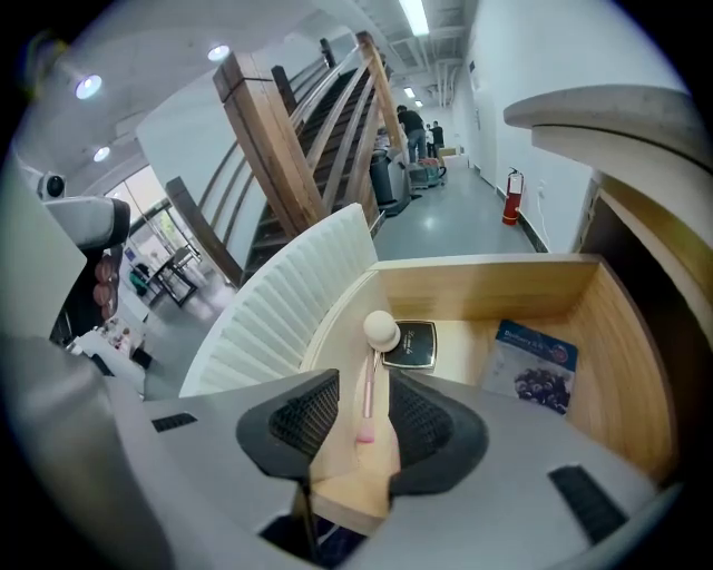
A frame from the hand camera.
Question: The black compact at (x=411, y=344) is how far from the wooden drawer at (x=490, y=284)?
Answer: 0.117 metres

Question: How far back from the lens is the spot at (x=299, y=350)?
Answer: 0.135 metres

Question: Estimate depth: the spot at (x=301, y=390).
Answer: 0.071 metres

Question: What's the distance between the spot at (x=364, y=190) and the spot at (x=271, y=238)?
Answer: 1.100 metres

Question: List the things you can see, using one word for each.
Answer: Drawer, gripper, brush, packet, case, staircase, extinguisher, people, table, lights

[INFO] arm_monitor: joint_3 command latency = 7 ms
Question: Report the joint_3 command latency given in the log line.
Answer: 7 ms

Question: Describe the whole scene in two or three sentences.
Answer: A gripper with dark, textured fingertips is held over an open drawer with a pale wooden interior and a white ribbed front. Inside are a small black case, a pink-tipped brush and a blue packet with dark round fruit printed on it. Behind it, a wooden staircase rises beside a bright corridor where a few people are standing.

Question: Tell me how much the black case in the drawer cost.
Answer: Can't tell its price from a photo.

